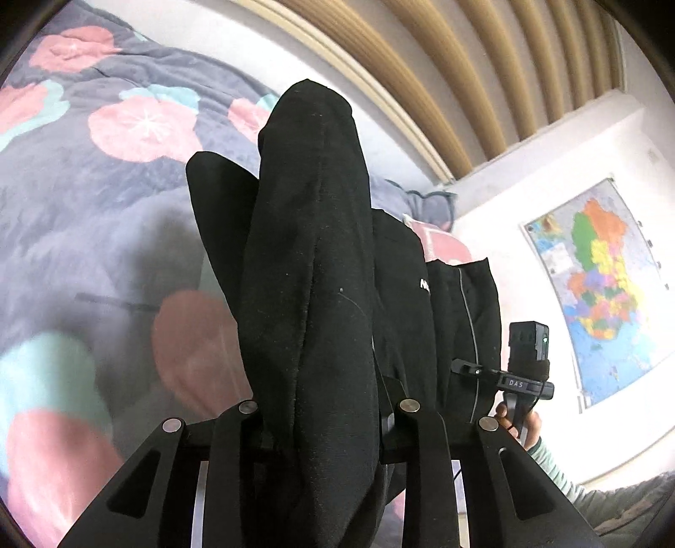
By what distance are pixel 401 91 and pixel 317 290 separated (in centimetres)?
84.6

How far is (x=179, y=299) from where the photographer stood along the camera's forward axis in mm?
280

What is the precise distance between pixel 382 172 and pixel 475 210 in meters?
0.491

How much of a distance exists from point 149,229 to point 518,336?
1.674 feet

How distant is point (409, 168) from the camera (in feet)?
3.230

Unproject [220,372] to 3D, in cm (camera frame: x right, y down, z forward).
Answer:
(-13.8, 10.7, 28.4)

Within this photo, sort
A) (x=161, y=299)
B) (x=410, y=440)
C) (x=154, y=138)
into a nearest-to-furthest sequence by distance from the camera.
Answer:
1. (x=410, y=440)
2. (x=161, y=299)
3. (x=154, y=138)

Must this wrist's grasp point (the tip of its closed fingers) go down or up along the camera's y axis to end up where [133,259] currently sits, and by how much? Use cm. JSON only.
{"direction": "up", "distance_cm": 6.7}

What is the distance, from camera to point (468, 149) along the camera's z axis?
867 mm

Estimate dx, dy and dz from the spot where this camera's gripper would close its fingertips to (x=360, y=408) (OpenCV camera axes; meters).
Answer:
(0.008, 0.001, -0.062)

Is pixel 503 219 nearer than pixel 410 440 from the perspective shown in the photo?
No

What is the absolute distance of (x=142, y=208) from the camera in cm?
26.6

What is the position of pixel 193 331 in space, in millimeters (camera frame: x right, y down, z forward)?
(-170, 56, 280)

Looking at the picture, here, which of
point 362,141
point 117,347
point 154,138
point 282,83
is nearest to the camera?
point 117,347

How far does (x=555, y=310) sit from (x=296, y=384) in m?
1.205

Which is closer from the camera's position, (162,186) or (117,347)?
(117,347)

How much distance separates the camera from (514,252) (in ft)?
3.159

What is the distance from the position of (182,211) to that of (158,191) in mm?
53

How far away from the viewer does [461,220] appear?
115.5cm

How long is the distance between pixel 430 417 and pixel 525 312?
1159mm

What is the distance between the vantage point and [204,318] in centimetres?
29.8

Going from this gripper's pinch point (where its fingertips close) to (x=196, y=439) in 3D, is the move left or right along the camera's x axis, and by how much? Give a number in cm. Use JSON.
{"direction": "left", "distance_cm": 4.3}

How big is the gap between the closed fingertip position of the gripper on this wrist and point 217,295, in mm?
246

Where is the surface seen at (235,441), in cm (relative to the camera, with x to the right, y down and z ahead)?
(-2.8, 4.4, 6.0)

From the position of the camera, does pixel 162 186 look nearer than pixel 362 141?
Yes

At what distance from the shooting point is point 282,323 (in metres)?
0.078

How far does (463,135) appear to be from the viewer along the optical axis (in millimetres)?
797
